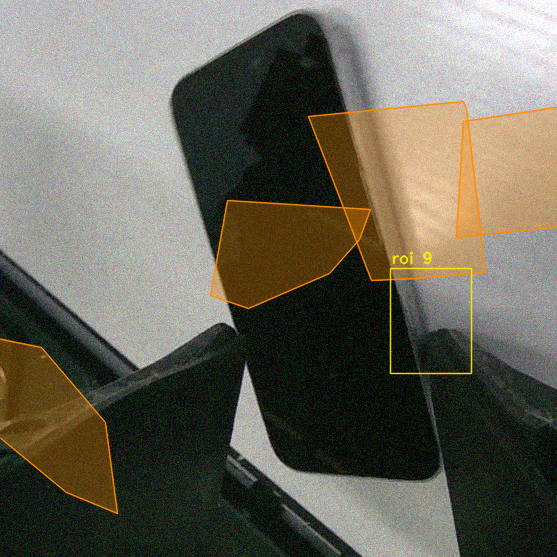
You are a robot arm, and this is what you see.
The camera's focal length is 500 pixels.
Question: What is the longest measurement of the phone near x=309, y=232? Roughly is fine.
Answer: Approximately 15 cm.

